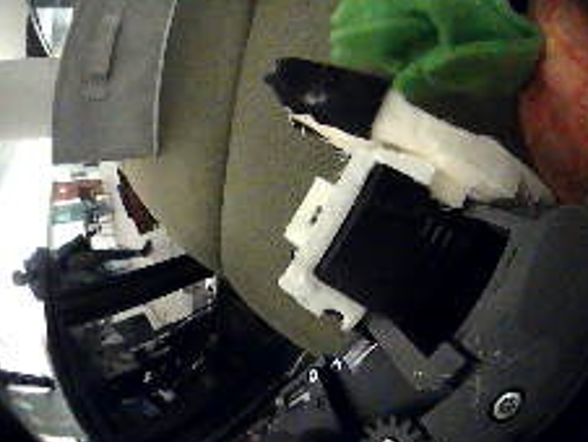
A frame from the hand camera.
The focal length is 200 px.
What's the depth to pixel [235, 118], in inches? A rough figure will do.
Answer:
6
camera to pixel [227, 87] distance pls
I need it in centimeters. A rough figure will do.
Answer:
15
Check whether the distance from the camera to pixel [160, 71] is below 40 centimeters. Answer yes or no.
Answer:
Yes.
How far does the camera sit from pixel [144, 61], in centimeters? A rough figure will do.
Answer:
17
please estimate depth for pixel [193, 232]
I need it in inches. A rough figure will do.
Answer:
10
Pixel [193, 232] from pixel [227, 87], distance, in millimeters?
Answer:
190
